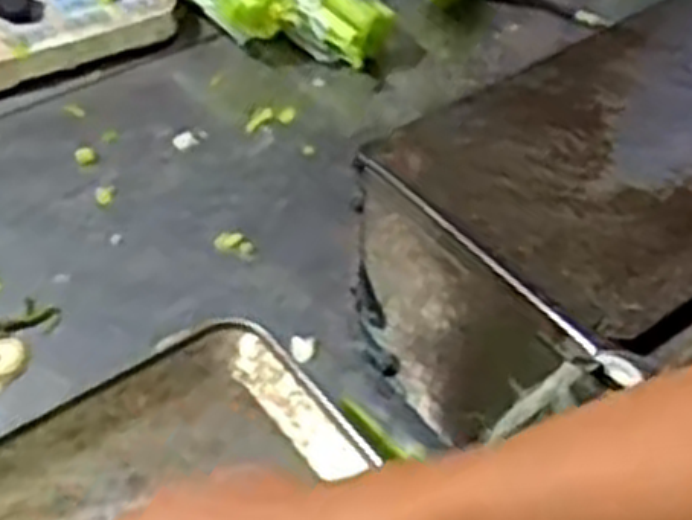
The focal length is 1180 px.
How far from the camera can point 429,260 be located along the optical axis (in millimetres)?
586

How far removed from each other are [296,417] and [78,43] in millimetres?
409

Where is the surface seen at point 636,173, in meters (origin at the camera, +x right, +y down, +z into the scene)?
(0.148, -0.044, 0.591)

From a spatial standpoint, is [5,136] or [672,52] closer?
[672,52]

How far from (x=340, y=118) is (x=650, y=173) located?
33.0cm

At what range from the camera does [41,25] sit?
2.890 ft

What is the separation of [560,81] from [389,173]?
0.12m

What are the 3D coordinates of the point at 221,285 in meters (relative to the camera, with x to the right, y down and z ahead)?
(-0.078, 0.016, 0.755)

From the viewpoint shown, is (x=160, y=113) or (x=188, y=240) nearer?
(x=188, y=240)

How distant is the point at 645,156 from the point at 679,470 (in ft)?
0.89

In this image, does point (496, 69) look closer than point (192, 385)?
No

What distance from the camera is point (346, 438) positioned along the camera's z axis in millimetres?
556

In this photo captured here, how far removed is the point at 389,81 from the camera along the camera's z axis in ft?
2.96

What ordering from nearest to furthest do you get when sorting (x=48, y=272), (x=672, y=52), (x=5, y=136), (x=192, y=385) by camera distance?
(x=192, y=385) → (x=672, y=52) → (x=48, y=272) → (x=5, y=136)

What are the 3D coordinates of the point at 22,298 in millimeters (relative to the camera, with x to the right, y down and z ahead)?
(-199, 22, 751)

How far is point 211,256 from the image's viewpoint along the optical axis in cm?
77.2

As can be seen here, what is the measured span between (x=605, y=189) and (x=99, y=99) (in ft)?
1.41

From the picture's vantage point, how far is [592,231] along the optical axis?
0.56 m

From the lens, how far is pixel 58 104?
86.3 centimetres

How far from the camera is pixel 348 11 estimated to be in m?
0.88

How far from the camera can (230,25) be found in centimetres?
88.4

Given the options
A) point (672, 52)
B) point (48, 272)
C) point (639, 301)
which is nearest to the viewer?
point (639, 301)

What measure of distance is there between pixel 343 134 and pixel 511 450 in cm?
50.4
